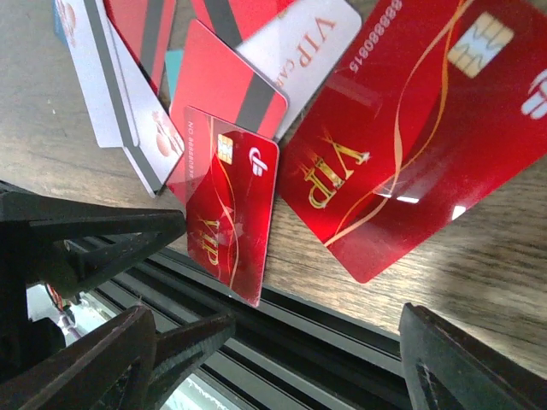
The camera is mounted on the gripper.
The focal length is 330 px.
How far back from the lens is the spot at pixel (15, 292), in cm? 13.1 cm
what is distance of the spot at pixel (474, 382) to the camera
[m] 0.062 m
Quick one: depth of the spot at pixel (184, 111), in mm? 147 mm
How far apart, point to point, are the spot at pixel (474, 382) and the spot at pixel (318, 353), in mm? 112 mm
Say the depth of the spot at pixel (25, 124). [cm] 30.6 cm
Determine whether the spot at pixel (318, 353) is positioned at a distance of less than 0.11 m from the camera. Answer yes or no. no
